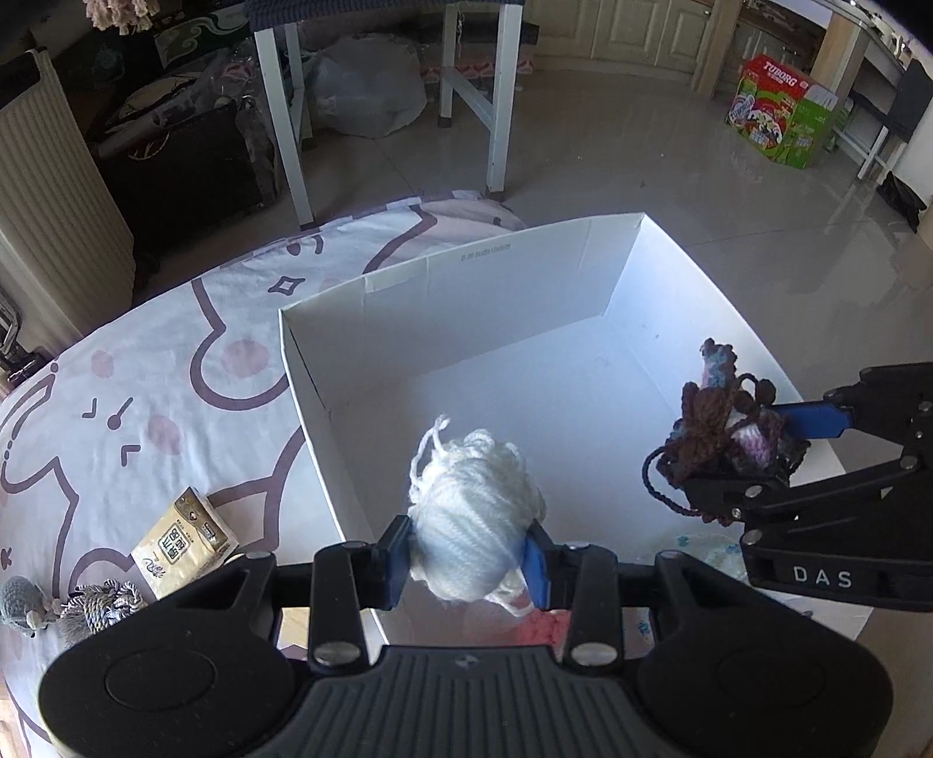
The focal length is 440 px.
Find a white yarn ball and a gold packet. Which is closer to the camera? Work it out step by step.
White yarn ball: pixel (474, 498), depth ~ 12.4 cm
Gold packet: pixel (189, 540), depth ~ 24.0 cm
Compare the depths: 12.4 < 24.0
Answer: white yarn ball
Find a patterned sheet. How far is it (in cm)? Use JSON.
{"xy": [176, 396], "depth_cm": 31.8}
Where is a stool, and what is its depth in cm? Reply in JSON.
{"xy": [290, 122], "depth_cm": 46.5}
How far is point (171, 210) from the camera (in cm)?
57.1
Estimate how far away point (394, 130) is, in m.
0.821
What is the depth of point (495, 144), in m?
0.596
